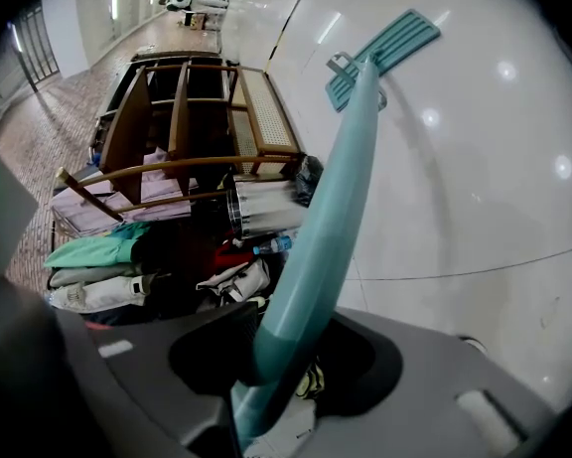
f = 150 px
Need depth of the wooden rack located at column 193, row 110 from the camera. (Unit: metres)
0.680 metres

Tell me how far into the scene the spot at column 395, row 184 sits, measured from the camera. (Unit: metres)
0.286 metres

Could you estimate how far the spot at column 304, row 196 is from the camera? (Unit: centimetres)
44.9 centimetres

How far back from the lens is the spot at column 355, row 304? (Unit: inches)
17.2 inches

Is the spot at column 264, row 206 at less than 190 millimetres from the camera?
Nope

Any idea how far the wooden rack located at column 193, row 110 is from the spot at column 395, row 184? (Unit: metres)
1.095 metres

